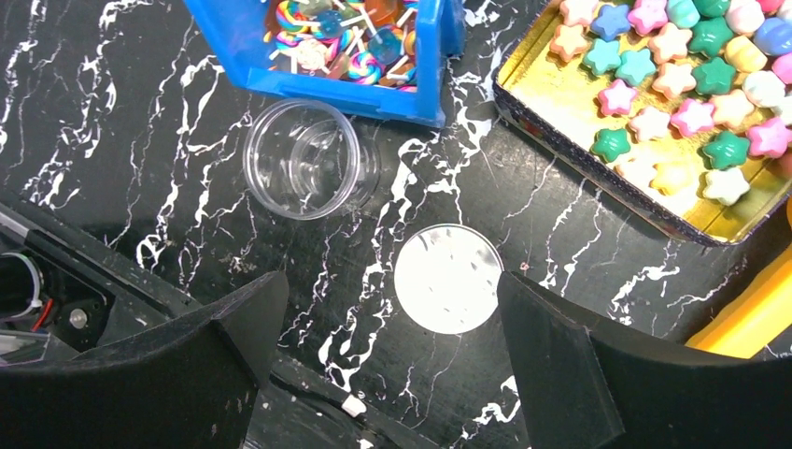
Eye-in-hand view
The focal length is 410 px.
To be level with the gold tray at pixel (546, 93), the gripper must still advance 17.6 cm.
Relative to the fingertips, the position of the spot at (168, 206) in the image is higher.
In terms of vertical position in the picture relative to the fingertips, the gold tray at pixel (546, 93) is further up.
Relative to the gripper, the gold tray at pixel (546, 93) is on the right.
